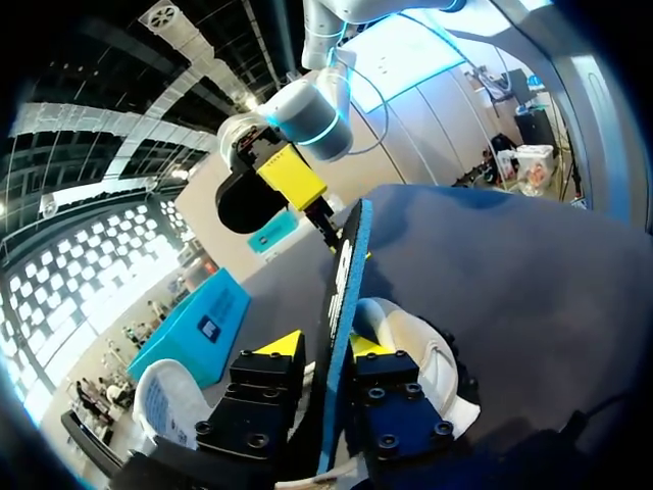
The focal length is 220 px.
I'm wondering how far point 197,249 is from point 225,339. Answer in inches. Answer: ~158.2 in
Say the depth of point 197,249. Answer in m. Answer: ~3.738 m
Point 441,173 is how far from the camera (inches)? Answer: ~79.6 in
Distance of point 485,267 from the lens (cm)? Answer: ~20.2 cm
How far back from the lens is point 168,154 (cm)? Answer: ~493.3 cm
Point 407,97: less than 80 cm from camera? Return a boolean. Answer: false
